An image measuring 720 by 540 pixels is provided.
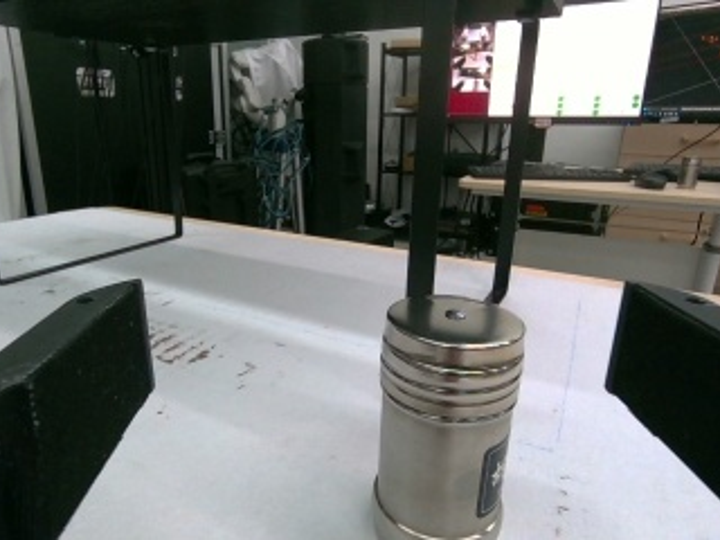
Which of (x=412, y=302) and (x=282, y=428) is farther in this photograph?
(x=282, y=428)

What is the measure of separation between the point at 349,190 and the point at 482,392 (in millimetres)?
2534

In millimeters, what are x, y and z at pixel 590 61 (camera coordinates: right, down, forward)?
(678, -615, 1473)

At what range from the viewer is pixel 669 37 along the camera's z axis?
1409 millimetres

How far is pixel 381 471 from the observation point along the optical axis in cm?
15.6

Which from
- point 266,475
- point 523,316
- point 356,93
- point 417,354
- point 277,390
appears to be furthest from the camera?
point 356,93

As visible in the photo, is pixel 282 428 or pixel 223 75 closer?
pixel 282 428

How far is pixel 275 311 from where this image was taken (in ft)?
1.143

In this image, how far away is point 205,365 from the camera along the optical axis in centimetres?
27.0

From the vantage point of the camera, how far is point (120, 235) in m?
0.548

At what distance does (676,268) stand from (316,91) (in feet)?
5.753

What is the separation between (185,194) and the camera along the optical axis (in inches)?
77.87

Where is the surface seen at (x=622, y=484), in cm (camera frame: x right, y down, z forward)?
(10.1, 8.3, 19.3)

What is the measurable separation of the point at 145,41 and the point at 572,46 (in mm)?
1400

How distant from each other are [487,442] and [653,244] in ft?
5.525

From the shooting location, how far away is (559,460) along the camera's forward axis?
0.206m

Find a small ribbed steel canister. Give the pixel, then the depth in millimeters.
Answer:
(446,415), 133 millimeters

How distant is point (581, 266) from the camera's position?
5.481 ft
